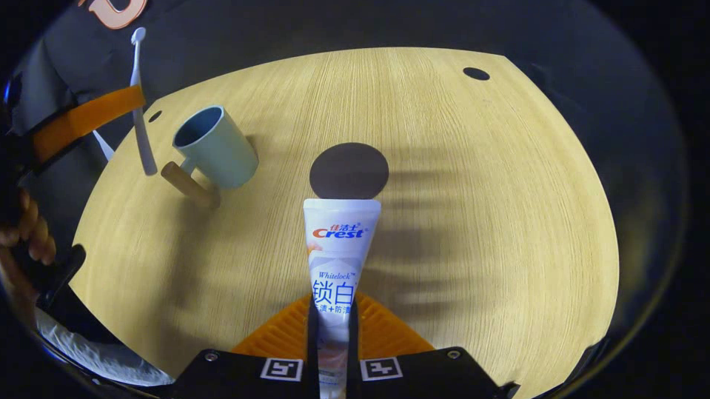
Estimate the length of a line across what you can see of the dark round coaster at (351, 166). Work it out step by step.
Physical size ≈ 7.8 cm
Edge pixels: (310, 171), (388, 171)
Size in the image = 388 - 310 = 78 px
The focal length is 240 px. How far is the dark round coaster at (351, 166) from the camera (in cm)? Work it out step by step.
Distance = focal length · physical size / size in the image = 240 · 7.8 / 78 = 24.0 cm
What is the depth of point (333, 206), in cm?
13.2
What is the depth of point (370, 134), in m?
0.255
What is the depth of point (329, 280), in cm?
12.6
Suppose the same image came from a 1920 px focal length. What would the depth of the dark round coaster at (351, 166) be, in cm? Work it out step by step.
Distance = focal length · physical size / size in the image = 1920 · 7.8 / 78 = 192.0 cm
